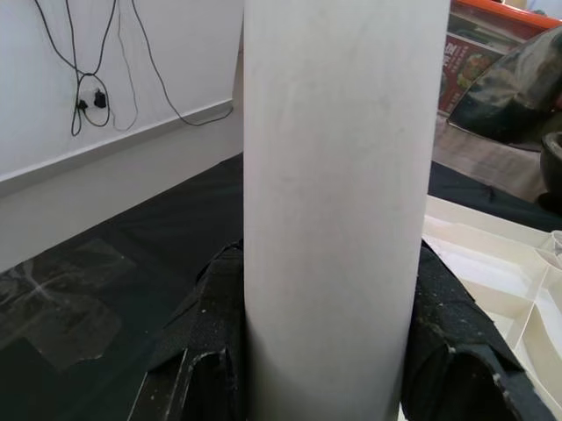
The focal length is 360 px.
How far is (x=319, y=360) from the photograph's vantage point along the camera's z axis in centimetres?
6.1

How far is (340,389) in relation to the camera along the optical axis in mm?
62

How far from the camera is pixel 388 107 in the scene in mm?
55

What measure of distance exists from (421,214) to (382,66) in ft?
0.086

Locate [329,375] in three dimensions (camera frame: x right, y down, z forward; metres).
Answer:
(0.008, 0.030, 0.062)

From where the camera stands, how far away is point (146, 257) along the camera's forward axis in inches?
14.00

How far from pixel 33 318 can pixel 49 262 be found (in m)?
0.061

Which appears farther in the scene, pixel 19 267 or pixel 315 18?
pixel 19 267

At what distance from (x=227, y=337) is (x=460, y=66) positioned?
3.052 ft

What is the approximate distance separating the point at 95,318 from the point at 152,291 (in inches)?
1.99

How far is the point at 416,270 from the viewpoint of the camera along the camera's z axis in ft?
0.216

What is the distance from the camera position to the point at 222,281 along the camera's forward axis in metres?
0.072

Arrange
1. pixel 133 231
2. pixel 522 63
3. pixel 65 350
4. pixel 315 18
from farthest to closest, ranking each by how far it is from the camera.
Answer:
pixel 522 63
pixel 133 231
pixel 65 350
pixel 315 18

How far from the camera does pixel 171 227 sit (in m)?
0.398

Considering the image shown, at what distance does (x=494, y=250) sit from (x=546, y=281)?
59mm

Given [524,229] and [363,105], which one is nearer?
[363,105]

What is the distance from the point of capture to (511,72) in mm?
777

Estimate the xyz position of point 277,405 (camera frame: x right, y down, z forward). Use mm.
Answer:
(-1, 37, 66)

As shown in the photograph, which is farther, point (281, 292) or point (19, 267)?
point (19, 267)

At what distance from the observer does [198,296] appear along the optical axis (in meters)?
0.069

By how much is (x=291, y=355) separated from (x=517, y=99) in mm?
931

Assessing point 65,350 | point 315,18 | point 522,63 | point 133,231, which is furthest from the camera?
point 522,63

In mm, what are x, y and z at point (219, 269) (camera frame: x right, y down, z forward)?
(-13, 14, 75)
